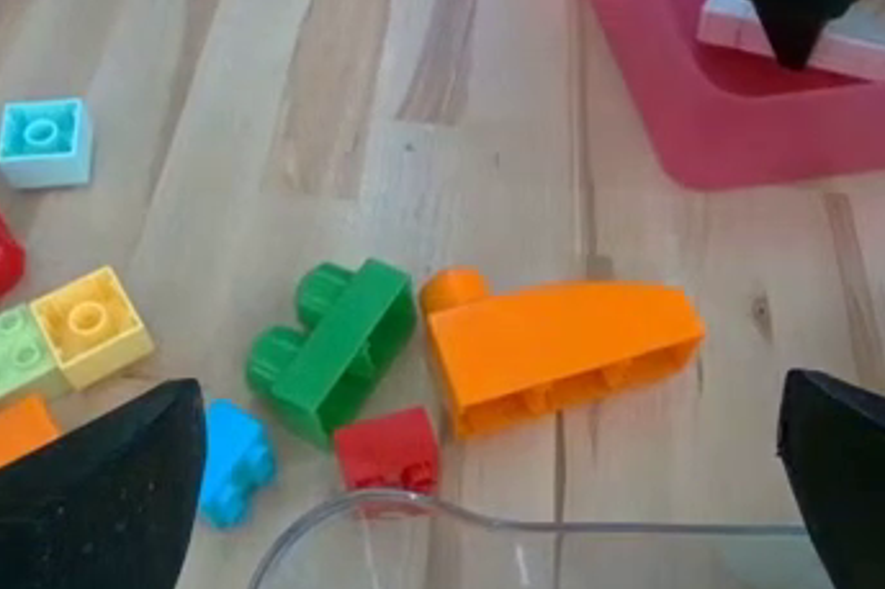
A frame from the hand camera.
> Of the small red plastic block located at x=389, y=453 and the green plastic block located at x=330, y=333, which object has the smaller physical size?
the small red plastic block
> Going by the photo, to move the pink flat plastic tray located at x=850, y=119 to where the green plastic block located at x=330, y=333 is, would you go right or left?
left
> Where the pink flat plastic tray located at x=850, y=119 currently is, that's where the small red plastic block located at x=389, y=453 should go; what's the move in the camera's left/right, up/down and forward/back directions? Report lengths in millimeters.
right by 182 mm; up by 121 mm; forward by 64 mm
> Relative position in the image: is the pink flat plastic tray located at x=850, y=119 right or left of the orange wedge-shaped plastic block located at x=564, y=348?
right
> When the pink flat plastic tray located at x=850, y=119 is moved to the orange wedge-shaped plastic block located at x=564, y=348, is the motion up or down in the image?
down
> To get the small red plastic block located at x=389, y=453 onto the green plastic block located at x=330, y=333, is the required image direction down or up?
up
